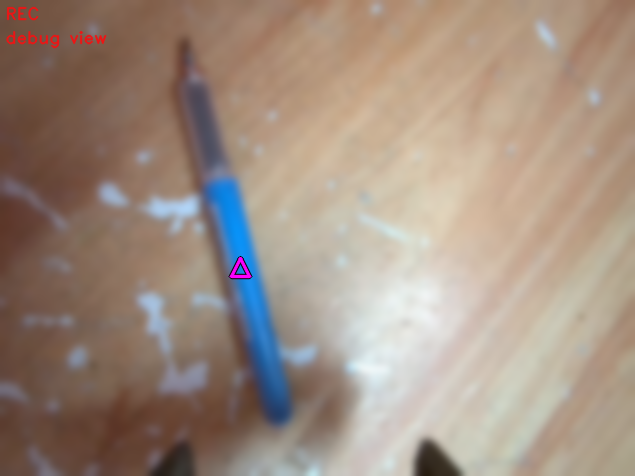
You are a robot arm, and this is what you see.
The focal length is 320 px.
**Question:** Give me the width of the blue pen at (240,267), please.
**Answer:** 1.2 cm

